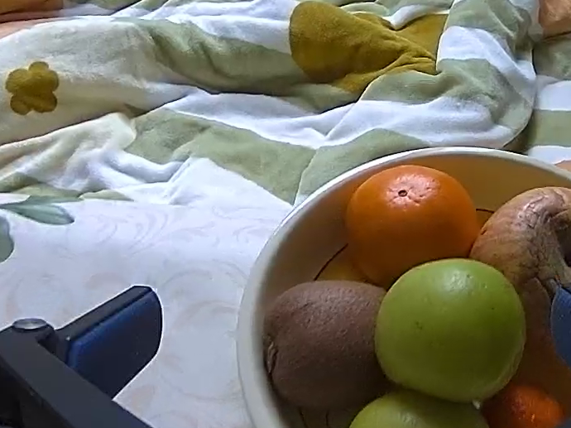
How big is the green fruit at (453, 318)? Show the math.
True size ≈ 4.7 cm
Opposite edges: (434, 395), (468, 260)
Size in pixels = √((468 − 434)² + (395 − 260)²) = 139 px
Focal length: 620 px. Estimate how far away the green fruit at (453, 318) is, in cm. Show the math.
Distance from the camera = focal length × true size / size in pixels = 620 × 4.7 / 139 = 21.0 cm
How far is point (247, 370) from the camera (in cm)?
22.1
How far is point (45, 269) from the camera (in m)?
0.29
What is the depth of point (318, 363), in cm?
21.9
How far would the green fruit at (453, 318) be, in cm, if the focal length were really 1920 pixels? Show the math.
Distance from the camera = focal length × true size / size in pixels = 1920 × 4.7 / 139 = 64.9 cm
